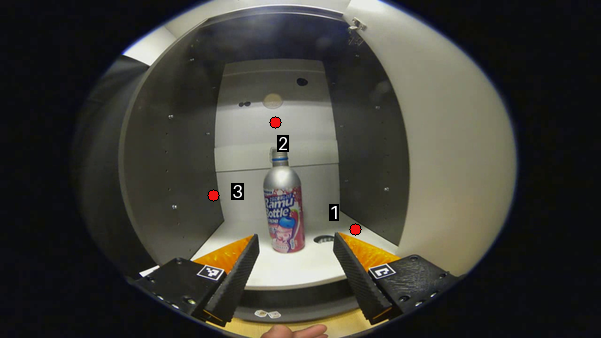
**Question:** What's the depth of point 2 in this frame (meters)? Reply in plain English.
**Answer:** It's 0.396 m away.

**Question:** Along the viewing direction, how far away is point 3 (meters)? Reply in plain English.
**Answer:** Approximately 0.335 m.

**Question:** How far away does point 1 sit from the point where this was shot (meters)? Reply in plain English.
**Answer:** The camera is 0.286 m from point 1.

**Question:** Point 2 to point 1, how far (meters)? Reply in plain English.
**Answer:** About 0.369 m.

